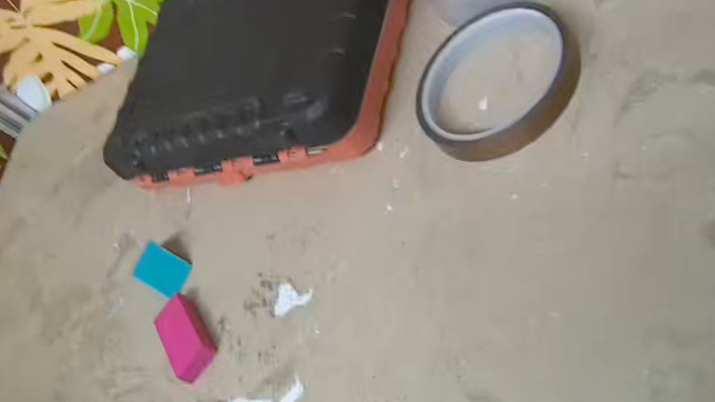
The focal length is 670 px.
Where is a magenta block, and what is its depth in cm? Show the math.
Position in the image: (181, 330)
Edge pixels: (167, 303), (201, 374)
Apparent size = √((201 - 167)² + (374 - 303)²) = 79 px
Real size ≈ 5.8 cm
Distance from the camera = focal length × real size / apparent size = 670 × 5.8 / 79 = 49.2 cm
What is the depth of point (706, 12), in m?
0.326
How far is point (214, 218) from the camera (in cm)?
52.8
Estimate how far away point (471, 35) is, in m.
0.409
